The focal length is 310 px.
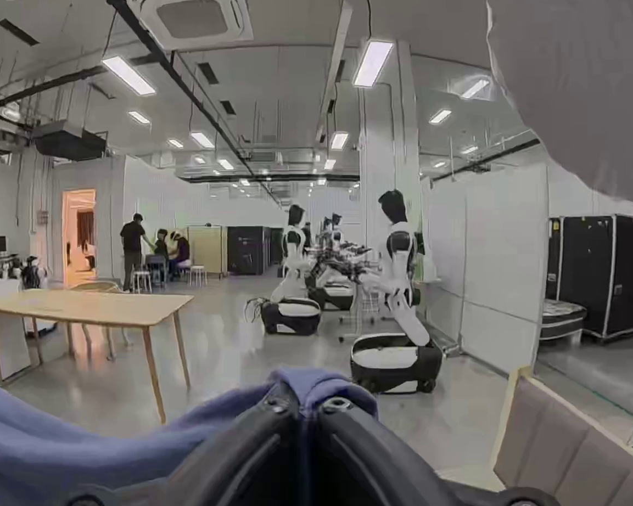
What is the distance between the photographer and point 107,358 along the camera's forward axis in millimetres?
2591

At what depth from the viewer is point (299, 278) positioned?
377.4 centimetres

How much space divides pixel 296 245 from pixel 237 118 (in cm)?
665.6

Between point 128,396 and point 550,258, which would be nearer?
point 128,396

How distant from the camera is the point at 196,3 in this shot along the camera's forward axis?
2013 millimetres

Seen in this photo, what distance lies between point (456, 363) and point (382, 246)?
56.26 inches

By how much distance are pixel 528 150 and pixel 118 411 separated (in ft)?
31.96

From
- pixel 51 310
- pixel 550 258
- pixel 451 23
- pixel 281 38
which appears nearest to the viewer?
pixel 51 310

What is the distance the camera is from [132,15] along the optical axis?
2311 mm

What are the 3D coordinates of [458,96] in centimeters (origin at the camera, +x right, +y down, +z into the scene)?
(358.8, -393.5, 670.9)

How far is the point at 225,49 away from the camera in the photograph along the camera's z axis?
5394 mm

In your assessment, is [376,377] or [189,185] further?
[189,185]

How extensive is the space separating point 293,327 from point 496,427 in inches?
97.09

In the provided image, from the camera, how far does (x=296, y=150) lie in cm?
838.5

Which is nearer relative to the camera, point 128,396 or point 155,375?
point 155,375

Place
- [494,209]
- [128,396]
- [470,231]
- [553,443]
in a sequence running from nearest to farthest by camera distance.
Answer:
[553,443], [128,396], [494,209], [470,231]

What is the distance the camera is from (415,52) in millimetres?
5481

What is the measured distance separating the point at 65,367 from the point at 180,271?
4.67 metres

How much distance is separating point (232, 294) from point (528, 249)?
5160 mm

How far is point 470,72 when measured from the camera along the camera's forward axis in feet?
19.19

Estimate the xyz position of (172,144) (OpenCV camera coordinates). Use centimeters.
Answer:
(-382.1, -289.5, 738.4)

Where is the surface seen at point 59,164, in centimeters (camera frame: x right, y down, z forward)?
(-639.0, -223.1, 579.6)

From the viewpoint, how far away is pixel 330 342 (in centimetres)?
344.6
